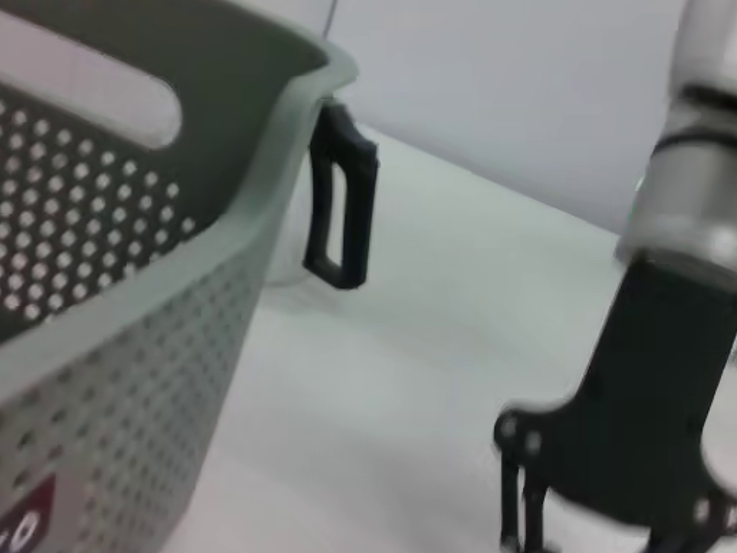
Checking: how far is the point at x=461, y=402 from my camera right now? Report lengths in cm. Return JSON. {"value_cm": 49.2}
Tell me how far into the scene the point at x=434, y=152 sits, measured from the camera. Report lengths in cm. Return JSON. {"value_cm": 91.7}
camera to the point at x=438, y=191 longer than camera to the point at x=137, y=16? Return JSON. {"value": true}
What is the depth value of the point at x=68, y=431? Report lengths in cm. Return JSON. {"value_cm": 19.0}
Kindly provide the distance between the point at x=375, y=385 and the point at x=137, y=16. Report lengths in cm. Return JSON. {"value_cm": 24.1}
Figure out the depth difference between the point at x=427, y=296 and the closer point at x=375, y=385
Report lengths in cm. Return JSON. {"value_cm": 11.9}
How far apart, point to point, are the point at x=438, y=191 and the point at x=68, y=431? Report lengths in cm. Return JSON. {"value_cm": 63.4}
